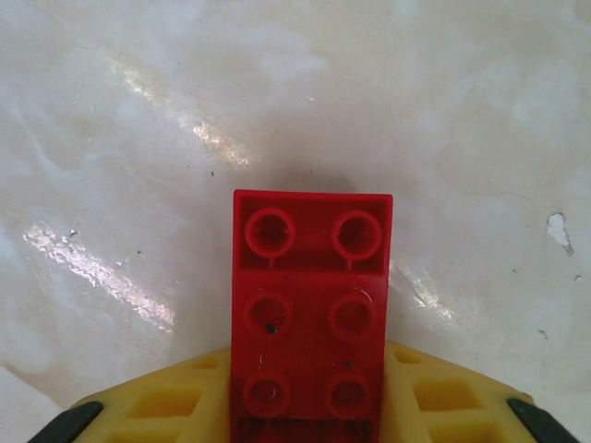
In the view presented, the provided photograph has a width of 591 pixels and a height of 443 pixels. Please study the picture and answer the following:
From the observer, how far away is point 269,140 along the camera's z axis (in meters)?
0.089

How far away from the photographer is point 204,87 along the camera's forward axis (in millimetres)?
87

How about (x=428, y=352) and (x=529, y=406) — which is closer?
(x=529, y=406)

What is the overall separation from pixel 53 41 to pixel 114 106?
0.020 meters

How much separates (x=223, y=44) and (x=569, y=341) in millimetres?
119

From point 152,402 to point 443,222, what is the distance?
0.254ft

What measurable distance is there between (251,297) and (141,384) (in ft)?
0.088

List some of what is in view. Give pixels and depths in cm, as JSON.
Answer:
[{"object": "red six-stud lego", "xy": [312, 304], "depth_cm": 7.2}]

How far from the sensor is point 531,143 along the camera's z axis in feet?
0.301

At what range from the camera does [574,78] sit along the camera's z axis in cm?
9.1

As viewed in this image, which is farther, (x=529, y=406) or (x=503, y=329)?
(x=503, y=329)

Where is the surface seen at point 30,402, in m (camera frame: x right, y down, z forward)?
(-0.069, 0.046, 0.093)

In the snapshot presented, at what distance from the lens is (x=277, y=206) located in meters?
0.073

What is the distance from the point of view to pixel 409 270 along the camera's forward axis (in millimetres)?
94

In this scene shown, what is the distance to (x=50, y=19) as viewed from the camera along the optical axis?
8.4cm

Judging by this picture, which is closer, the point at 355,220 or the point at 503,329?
the point at 355,220

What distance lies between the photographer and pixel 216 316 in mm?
93

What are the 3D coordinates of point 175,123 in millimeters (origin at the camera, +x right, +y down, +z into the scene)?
(-29, -25, 87)
